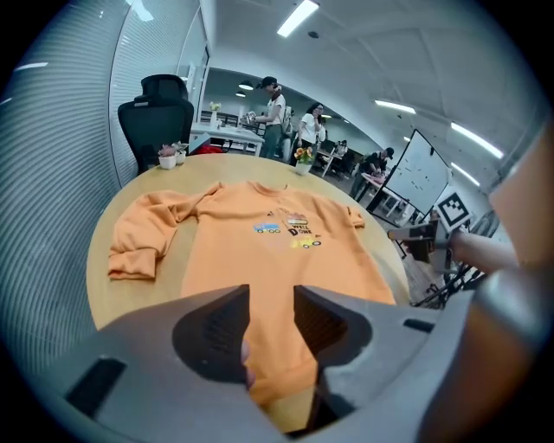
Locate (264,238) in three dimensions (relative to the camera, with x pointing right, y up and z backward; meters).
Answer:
(-0.020, -0.034, -0.263)

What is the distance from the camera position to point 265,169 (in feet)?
2.044

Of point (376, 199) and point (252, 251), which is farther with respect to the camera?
point (376, 199)

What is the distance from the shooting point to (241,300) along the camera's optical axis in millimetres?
96

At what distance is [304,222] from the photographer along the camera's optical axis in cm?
33.6

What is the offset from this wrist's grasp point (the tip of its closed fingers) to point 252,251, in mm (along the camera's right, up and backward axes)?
(-48, -1, -123)

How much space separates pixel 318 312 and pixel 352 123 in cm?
547.2

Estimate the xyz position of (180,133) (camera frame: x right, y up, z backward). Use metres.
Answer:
(-0.484, 0.457, -0.512)

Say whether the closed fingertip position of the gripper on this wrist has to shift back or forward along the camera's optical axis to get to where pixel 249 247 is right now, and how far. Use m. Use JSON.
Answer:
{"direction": "forward", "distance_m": 0.127}

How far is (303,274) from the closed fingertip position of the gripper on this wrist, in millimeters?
124

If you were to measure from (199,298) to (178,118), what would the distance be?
79.5 cm

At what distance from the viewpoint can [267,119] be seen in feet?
4.802

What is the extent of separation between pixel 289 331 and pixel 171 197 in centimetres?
33.3

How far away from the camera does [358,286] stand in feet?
0.742

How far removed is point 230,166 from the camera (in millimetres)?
537

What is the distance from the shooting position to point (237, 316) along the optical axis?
0.090 meters

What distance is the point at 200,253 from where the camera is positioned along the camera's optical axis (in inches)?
7.81

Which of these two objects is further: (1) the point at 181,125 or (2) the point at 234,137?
(2) the point at 234,137

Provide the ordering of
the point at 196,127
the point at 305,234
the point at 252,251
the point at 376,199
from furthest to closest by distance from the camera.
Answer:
the point at 376,199 > the point at 196,127 > the point at 305,234 > the point at 252,251

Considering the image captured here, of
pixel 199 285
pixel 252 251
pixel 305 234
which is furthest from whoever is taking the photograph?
pixel 305 234

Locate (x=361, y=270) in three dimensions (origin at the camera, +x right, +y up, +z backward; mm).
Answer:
(207, -116, -266)

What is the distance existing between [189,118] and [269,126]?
54.16 inches

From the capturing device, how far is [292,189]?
1.413 feet

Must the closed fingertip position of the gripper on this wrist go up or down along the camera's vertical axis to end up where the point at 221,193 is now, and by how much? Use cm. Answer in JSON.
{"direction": "up", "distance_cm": 12.5}

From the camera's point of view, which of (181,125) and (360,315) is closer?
(360,315)

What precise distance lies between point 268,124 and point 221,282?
6.456 feet

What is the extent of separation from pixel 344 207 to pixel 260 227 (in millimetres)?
249
